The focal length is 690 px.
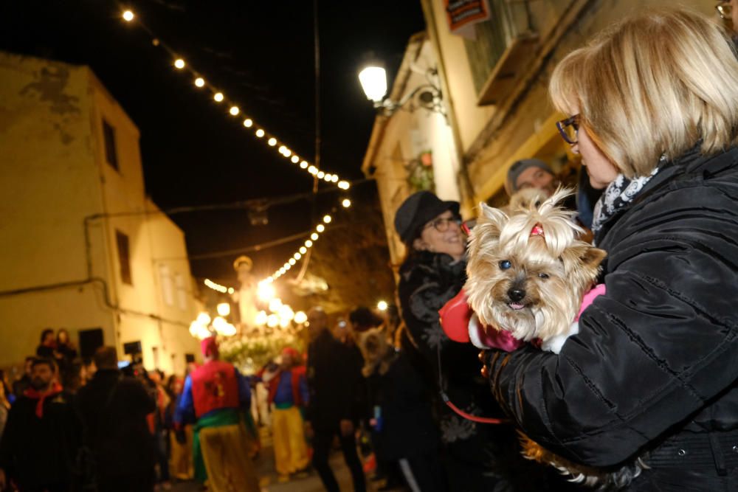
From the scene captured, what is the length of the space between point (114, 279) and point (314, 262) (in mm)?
17849

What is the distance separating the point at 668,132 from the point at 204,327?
2461cm

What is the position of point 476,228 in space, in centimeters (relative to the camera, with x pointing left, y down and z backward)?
(-32, -5, -205)

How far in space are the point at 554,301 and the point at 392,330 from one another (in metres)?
6.43

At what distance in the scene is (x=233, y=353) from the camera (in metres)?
24.5

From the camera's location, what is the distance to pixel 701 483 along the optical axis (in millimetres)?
1558

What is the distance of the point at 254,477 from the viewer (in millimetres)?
9805

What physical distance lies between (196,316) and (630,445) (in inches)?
1390

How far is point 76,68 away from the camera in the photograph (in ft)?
65.4

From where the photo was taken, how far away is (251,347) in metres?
25.0

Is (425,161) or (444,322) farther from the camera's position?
(425,161)

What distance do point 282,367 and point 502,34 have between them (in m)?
7.10

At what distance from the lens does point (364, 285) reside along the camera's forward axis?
3512 centimetres

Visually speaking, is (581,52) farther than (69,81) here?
No

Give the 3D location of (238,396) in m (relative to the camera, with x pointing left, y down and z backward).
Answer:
(1.81, 2.09, -9.53)

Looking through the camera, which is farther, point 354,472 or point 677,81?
point 354,472

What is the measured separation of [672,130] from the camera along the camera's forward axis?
1.62 metres

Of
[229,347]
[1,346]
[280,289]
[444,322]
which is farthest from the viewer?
[280,289]

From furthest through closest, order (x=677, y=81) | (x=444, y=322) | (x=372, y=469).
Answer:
1. (x=372, y=469)
2. (x=444, y=322)
3. (x=677, y=81)

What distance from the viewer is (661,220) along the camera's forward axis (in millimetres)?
1507

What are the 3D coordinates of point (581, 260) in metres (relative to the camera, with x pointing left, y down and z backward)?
(-0.57, 0.04, -1.83)

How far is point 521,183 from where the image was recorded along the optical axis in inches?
210

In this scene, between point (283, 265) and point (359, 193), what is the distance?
880 centimetres
